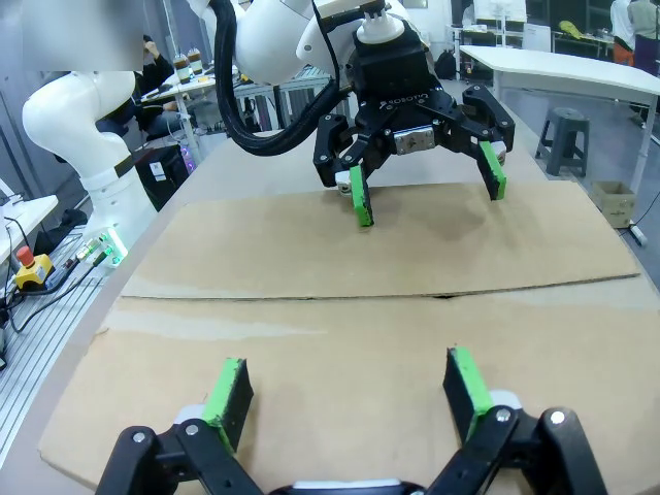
Please verify whether the lens is less than 10 centimetres from the spot at pixel (x=603, y=288). (Y/N)
=> N.
the depth at the spot at pixel (x=58, y=107), in centimetres?
=> 44.8 centimetres.
Give me the range from the camera to the spot at pixel (x=382, y=261). Report lengths in centimetres.
=> 23.3 centimetres.
Distance of the spot at pixel (x=244, y=207) relative to the spot at pixel (x=387, y=419), in centimetres?
=> 22.7 centimetres.
Is the spot at pixel (x=393, y=171) at less than 75 centimetres from the camera? (Y/N)
=> Y.
Check if the spot at pixel (x=387, y=419) is closer to camera than the spot at pixel (x=244, y=207). (Y/N)
=> Y.
If you measured straight from the spot at pixel (x=310, y=279) to the spot at pixel (x=393, y=171) with a ruler, what would you get, in centimetres?
=> 35.5 centimetres.
